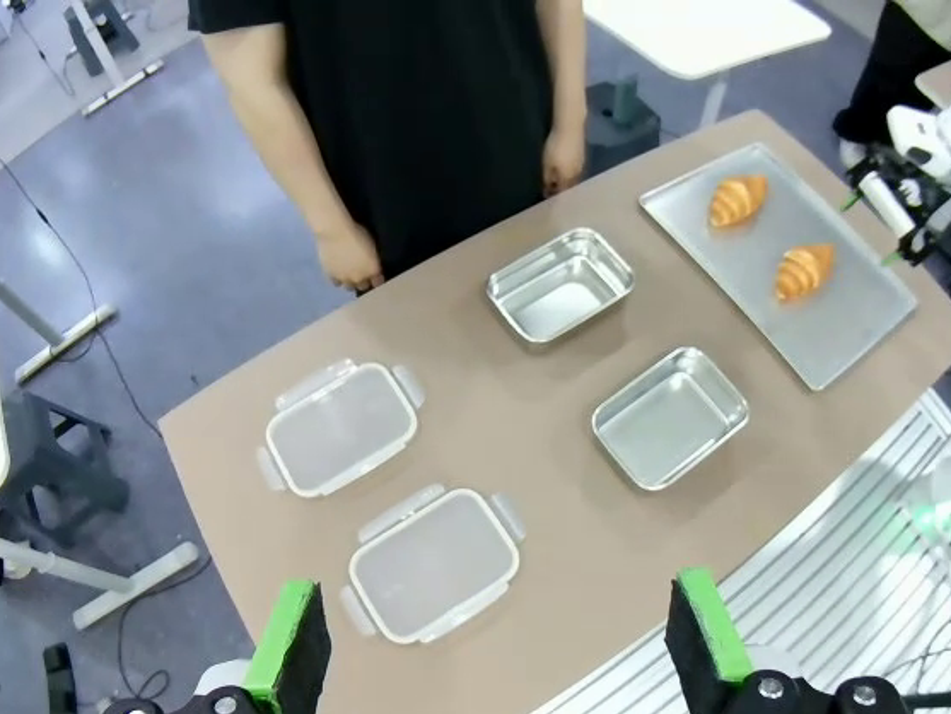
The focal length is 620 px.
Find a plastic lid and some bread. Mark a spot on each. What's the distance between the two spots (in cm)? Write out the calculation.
Plastic lid: at (355, 422), depth ~ 79.2 cm
Bread: at (740, 195), depth ~ 88.5 cm
Difference across the image ~ 67.0 cm
Depth difference = 88.5 - 79.2 = 9.3 cm
Distance = sqrt(difference across the image**2 + depth difference**2) = sqrt(67.0**2 + 9.3**2) = 67.6 cm
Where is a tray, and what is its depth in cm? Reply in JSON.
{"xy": [827, 332], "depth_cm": 84.2}
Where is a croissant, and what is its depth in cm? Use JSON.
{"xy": [808, 265], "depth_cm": 83.2}
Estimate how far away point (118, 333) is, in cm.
188.6
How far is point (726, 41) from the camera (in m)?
1.13
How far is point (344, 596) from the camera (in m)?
0.71
